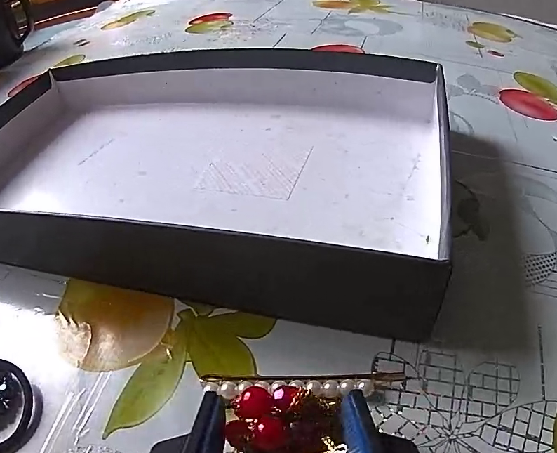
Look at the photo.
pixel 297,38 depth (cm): 39.9
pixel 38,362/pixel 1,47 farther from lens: pixel 1,47
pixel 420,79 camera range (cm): 24.0
